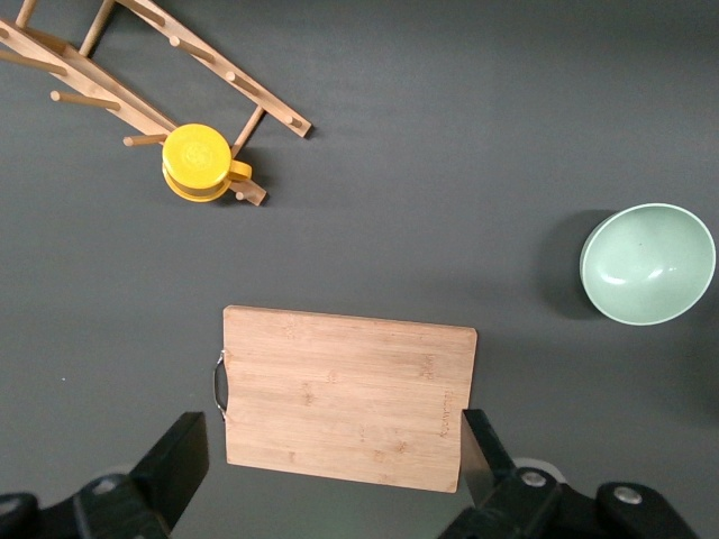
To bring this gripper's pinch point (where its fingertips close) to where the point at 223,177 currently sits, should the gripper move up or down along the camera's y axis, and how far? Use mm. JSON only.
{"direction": "up", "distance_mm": 162}

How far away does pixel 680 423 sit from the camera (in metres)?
0.550

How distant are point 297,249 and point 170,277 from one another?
182mm

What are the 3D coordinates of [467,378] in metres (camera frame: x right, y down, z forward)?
(0.134, 0.134, 0.555)

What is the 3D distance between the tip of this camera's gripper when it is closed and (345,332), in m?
0.396

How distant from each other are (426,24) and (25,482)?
888 millimetres

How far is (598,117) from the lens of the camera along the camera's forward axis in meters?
0.485

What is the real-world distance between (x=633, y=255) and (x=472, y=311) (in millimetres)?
195

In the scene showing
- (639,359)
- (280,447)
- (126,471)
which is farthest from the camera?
(126,471)

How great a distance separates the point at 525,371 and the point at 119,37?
0.652 metres

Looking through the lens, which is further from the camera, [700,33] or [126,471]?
[126,471]

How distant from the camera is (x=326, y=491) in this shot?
630 mm

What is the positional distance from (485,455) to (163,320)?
573mm

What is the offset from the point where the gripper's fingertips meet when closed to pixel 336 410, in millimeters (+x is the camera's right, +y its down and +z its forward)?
(-25, 121, 422)

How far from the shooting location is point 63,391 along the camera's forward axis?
64.4 cm

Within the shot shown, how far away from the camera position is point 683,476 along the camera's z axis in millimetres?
565

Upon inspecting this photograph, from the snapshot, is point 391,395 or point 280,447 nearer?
point 391,395

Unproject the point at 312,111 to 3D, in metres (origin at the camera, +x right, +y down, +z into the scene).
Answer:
(-0.060, -0.194, 0.519)

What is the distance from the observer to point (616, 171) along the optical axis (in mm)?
495

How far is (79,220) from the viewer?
582 mm

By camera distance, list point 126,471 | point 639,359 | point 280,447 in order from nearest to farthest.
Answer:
point 639,359
point 280,447
point 126,471

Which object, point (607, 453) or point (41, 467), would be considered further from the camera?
point (41, 467)

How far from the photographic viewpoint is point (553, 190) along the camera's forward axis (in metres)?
0.507

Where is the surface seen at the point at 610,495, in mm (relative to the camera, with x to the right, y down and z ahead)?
(56, 50, 97)

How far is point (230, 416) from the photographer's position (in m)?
0.610

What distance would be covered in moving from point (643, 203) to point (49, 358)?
2.696 ft

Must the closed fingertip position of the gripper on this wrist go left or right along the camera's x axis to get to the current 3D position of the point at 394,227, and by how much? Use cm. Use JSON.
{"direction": "right", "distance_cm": 5.0}
